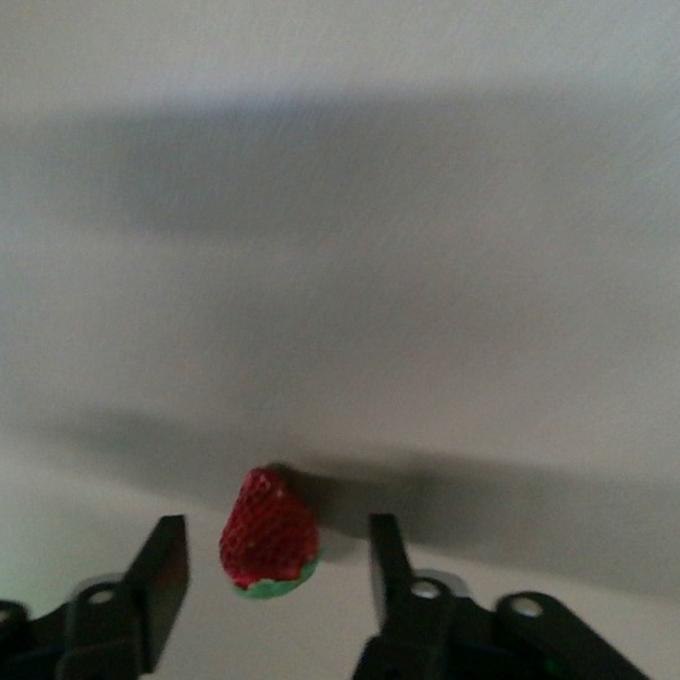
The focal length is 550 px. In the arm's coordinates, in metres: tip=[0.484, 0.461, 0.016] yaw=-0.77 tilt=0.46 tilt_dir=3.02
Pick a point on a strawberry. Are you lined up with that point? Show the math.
Strawberry: pixel (271, 537)
Spot straight below the gripper: (277, 541)
Offset right in the image ≈ -0.001 m
Offset up in the image ≈ 0.004 m
Image right, in the arm's axes = (cos(yaw), sin(yaw)) = (cos(-0.77), sin(-0.77)) = (0.718, -0.696)
Image up, in the arm's axes = (-sin(yaw), cos(yaw)) = (0.696, 0.718)
Move = offset right · image right + offset up · image up = -0.001 · (0.718, -0.696) + 0.004 · (0.696, 0.718) = (0.002, 0.004) m
Target = tip + move = (0.484, 0.461) + (0.002, 0.004) = (0.486, 0.465) m
Length of the move = √(0.002² + 0.004²) = 0.004 m
Lined up (within 0.02 m)? 0.004 < 0.02, so yes
